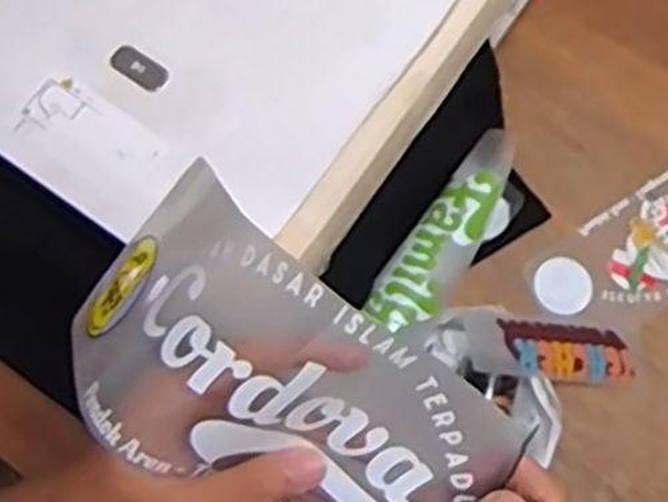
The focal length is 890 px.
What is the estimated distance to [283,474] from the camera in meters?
0.362

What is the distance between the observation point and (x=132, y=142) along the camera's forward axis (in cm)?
69.2

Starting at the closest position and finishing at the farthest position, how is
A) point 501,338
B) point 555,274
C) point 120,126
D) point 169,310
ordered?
point 169,310
point 120,126
point 501,338
point 555,274

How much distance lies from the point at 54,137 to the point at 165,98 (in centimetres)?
9.3

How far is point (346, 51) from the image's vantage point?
717mm

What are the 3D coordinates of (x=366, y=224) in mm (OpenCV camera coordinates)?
(29, -23, 797)

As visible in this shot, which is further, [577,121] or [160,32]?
[577,121]

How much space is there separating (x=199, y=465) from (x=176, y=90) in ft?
1.330

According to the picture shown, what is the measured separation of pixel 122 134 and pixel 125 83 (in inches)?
1.70

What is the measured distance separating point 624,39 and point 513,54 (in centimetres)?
12.4

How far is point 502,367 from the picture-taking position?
2.556 feet

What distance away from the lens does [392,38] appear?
2.374ft

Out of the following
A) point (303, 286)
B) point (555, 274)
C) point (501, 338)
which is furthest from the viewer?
point (555, 274)

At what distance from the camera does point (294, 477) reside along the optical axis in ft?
1.189

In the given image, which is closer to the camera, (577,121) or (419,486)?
(419,486)

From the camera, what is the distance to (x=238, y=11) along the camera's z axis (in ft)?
2.359

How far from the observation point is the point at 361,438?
0.359 meters

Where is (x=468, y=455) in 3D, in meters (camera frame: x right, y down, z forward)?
(0.051, 0.077, 0.345)

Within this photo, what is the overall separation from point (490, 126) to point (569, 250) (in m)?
0.140

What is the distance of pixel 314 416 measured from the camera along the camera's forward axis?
35.7cm

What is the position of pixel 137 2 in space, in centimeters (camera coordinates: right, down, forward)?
(-16.0, -20.3, 71.7)

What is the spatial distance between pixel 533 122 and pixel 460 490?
60.5cm

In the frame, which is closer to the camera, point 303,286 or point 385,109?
point 303,286
